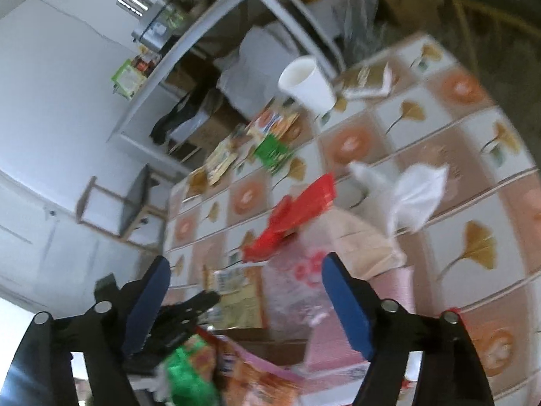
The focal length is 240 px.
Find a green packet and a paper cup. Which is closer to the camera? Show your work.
Green packet: pixel (273, 154), depth ≈ 38.7 cm
Paper cup: pixel (301, 80), depth ≈ 34.3 cm
Compare the depths: 34.3 < 38.7
Closer: paper cup
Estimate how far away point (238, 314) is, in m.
0.270
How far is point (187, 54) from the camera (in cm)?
169.9
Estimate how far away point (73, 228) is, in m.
1.588
